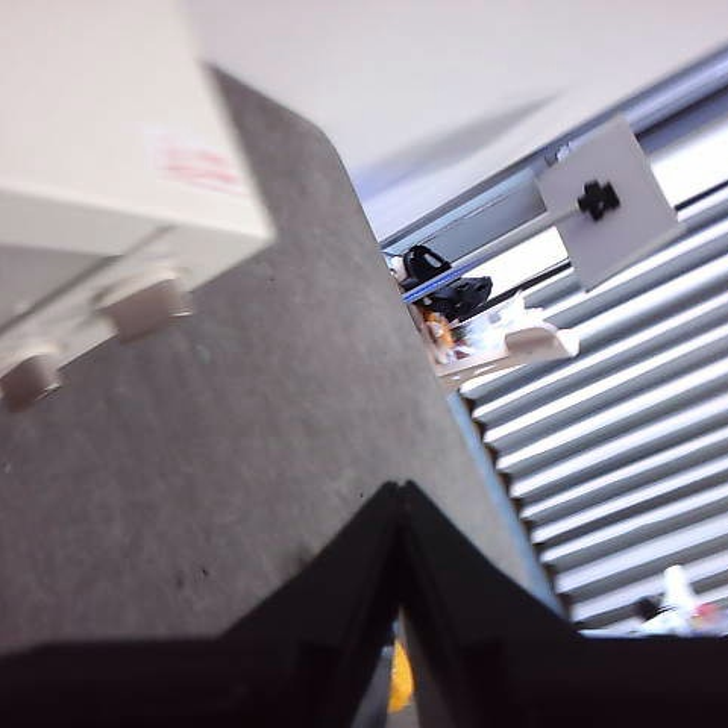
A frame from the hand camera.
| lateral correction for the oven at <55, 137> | Left. |
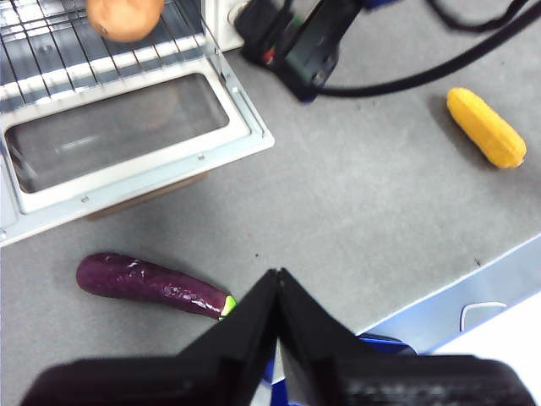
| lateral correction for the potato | Left. |
